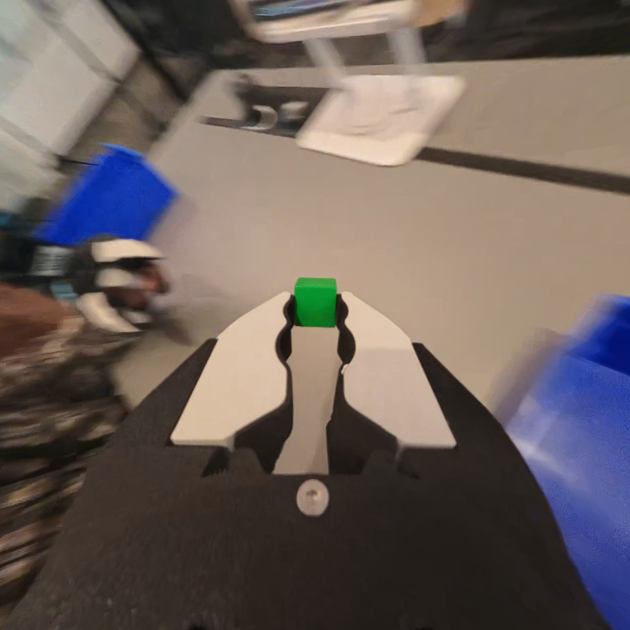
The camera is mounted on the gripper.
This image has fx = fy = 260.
<question>Point 85,19: how much farther than point 242,400?</question>
<answer>approximately 324.9 centimetres</answer>
<question>How far apart, point to point, are point 615,431 and point 186,93?</question>
<answer>approximately 168.5 centimetres</answer>
<question>How far off is point 186,93 from whoever took this picture?</question>
<answer>approximately 119.3 centimetres</answer>
<question>If you measured straight from point 85,19 to point 257,245 with a ruler, what would you get?</question>
<answer>approximately 536.0 centimetres</answer>
